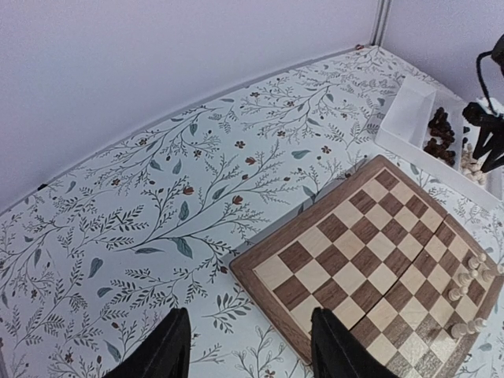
1. The board located at column 376, row 253 sideways from the fingers: how far in metres?
right 0.152 m
2. depth from camera for the board located at column 376, row 253
In metres, please.
0.292 m
